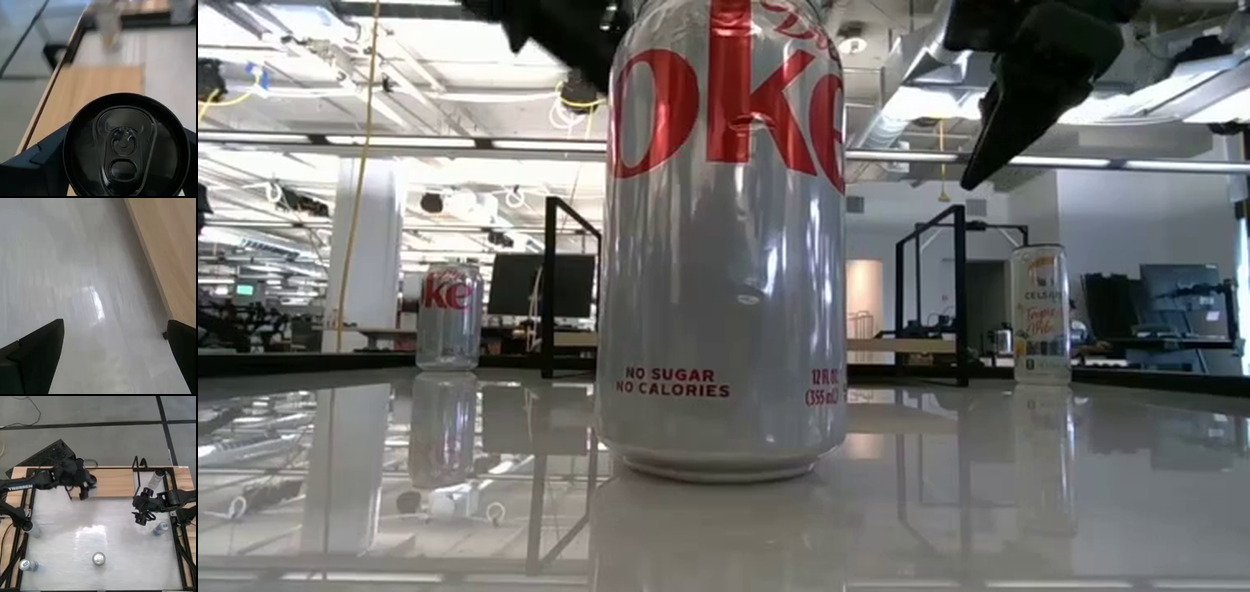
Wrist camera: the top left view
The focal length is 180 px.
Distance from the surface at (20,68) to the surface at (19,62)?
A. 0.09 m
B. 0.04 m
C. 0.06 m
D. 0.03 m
A
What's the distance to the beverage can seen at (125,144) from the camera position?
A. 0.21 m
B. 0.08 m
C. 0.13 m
B
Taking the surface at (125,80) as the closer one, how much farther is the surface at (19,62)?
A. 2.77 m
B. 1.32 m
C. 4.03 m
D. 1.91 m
B
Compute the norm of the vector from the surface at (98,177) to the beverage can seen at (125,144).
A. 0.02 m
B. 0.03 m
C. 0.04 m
A
